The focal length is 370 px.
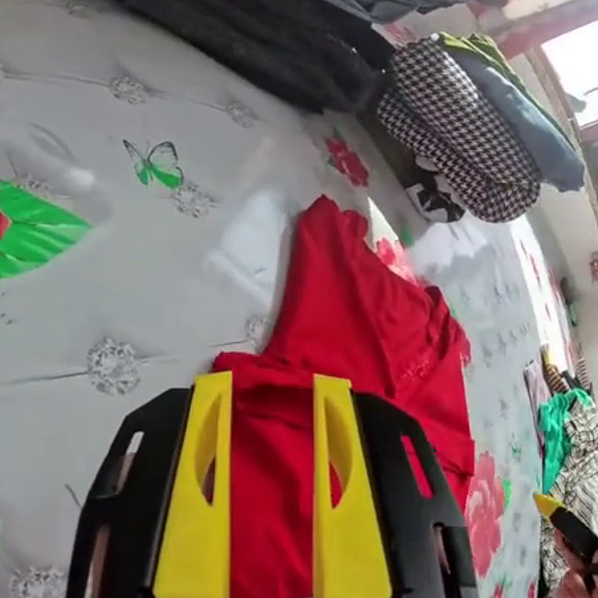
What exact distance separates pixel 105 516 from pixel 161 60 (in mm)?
384

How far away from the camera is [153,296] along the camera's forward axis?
23.5 centimetres

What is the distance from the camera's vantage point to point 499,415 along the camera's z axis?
0.624 m

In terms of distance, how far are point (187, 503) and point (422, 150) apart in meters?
0.566

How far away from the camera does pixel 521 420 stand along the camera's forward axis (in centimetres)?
73.3

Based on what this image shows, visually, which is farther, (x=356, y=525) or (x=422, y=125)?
(x=422, y=125)

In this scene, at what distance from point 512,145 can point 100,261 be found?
529 millimetres

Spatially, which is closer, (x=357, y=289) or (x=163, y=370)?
(x=163, y=370)

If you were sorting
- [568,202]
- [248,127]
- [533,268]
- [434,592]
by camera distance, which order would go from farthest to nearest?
[568,202] → [533,268] → [248,127] → [434,592]

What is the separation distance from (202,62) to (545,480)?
1139 mm

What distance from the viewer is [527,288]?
1144mm

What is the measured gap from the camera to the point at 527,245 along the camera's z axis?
1399 mm

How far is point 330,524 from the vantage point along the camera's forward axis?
6.7 centimetres

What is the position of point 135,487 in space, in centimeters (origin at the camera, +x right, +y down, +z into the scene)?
(-3.7, 4.1, 7.1)

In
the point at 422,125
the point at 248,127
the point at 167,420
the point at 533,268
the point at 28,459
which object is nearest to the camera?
the point at 167,420

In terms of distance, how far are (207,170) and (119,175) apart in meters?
0.080

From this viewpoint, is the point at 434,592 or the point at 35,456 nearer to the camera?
the point at 434,592

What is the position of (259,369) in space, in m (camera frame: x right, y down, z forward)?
(-0.028, 0.049, 0.258)

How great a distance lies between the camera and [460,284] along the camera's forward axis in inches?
25.49

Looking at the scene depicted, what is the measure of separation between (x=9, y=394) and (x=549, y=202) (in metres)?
2.321

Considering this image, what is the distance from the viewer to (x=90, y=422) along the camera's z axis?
0.181 m

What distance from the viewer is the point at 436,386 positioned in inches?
17.63

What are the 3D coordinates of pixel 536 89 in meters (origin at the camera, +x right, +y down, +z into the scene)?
(1.027, -0.968, 1.347)
